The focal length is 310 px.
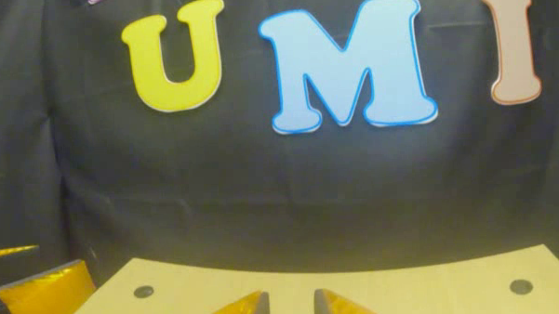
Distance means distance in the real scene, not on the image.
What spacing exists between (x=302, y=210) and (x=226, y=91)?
35.5cm

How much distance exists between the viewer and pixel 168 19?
643 millimetres

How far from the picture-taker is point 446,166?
561mm

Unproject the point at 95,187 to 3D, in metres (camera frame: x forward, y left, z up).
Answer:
(0.827, 0.595, -0.111)

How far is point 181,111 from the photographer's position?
27.32 inches

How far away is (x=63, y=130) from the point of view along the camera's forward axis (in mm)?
806

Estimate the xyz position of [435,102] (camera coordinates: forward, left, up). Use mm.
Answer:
(536, -316, 125)

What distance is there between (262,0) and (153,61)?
0.327m

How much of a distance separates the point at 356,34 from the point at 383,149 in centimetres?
27.2

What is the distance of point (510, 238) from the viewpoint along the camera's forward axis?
0.567 meters

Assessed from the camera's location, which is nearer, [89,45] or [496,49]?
[496,49]

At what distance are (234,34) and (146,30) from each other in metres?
0.264

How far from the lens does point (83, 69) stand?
2.408ft

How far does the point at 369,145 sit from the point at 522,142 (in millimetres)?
365

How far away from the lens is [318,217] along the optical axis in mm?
672

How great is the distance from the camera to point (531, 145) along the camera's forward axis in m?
0.498

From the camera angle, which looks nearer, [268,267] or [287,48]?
[287,48]

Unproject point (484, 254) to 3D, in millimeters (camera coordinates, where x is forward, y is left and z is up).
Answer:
(597, -521, -287)

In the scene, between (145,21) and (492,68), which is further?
(145,21)

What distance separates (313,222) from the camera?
679 mm

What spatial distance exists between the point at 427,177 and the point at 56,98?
44.21 inches
